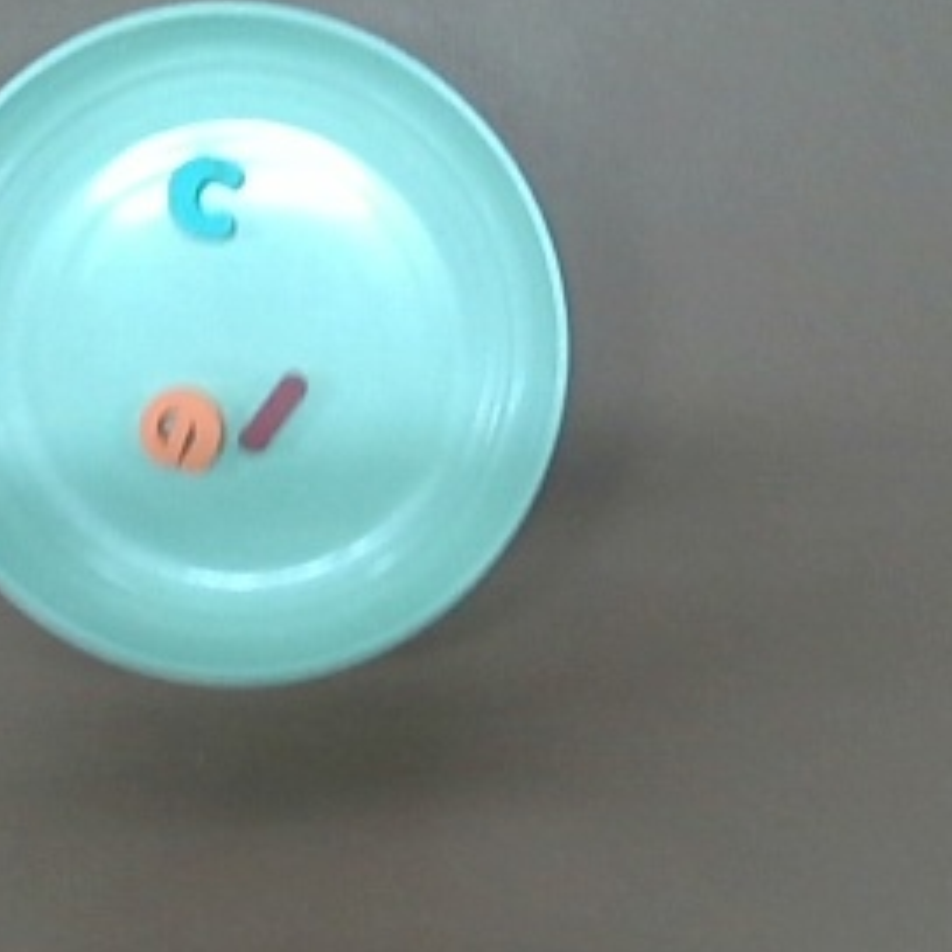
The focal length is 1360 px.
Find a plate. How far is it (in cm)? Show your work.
Position in the image: (232, 292)
Edge pixels: (231, 1), (231, 684)
Size in pixels = 684 - 1 = 683 px
Physical size ≈ 19.9 cm
Depth = focal length * physical size / size in pixels = 1360 * 19.9 / 683 = 39.6 cm
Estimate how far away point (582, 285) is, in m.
0.416
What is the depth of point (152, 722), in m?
0.448
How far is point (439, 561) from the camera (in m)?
0.419
